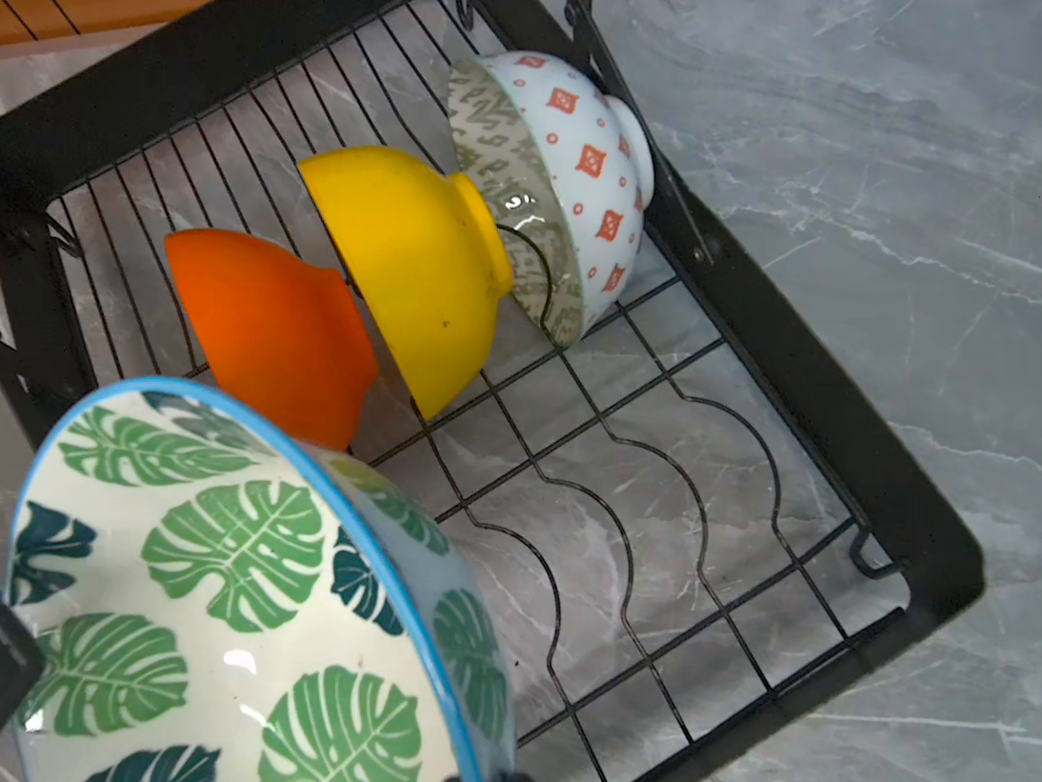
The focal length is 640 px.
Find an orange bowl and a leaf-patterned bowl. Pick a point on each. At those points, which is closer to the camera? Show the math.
Orange bowl: at (271, 310), depth ≈ 22.6 cm
Leaf-patterned bowl: at (271, 688), depth ≈ 16.1 cm
Compare the depths: 16.1 < 22.6
Closer: leaf-patterned bowl
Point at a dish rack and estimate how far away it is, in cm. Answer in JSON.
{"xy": [715, 545], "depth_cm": 28.5}
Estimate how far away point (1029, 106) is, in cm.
33.5
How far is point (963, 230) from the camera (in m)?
0.32
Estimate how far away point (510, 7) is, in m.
0.34
